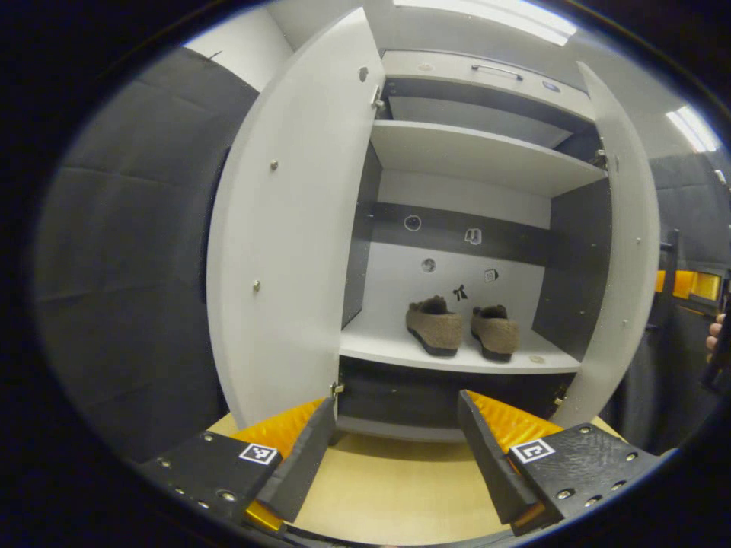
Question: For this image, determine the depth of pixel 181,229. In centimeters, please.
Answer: Roughly 71.0 cm from the viewpoint.

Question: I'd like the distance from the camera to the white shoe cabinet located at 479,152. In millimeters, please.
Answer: That's 373 mm.

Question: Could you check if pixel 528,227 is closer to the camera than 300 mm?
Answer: no

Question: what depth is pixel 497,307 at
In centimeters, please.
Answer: Pixel 497,307 sits about 44.4 cm away.

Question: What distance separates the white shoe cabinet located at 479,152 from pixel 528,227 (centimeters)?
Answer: I get 26.9 cm.

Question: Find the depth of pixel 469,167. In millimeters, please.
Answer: 451 mm, roughly.

